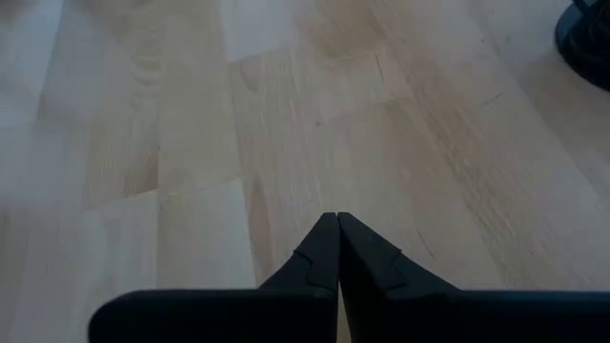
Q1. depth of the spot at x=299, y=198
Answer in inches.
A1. about 5.3 in

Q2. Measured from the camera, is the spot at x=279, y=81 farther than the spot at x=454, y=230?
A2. yes

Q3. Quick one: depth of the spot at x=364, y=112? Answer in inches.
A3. about 5.7 in

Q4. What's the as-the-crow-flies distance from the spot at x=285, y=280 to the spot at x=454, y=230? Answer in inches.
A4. about 3.2 in

